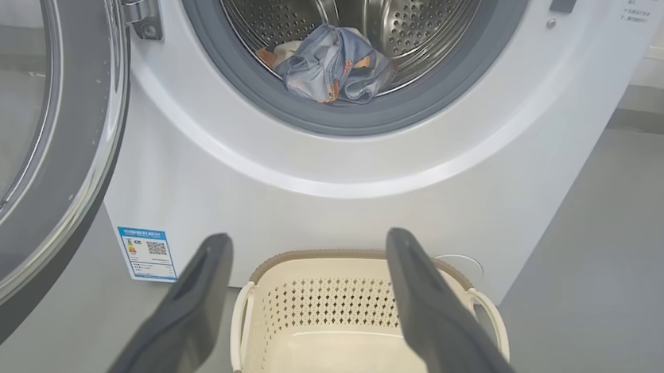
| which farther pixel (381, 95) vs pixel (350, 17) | Pixel (350, 17). |
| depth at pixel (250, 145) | 44cm. |
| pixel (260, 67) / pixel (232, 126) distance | 7cm. |
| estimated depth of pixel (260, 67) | 43cm. |
